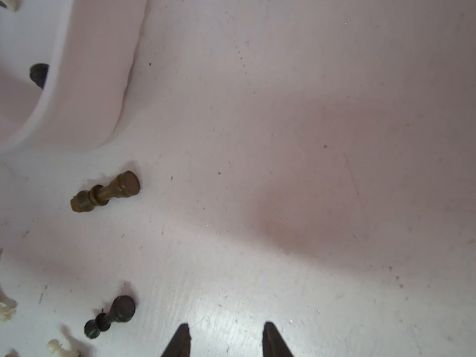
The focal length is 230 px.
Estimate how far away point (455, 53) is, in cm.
13.1
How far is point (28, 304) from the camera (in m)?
0.204
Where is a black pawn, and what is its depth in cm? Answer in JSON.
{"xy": [121, 310], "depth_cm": 16.8}
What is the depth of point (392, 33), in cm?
13.8
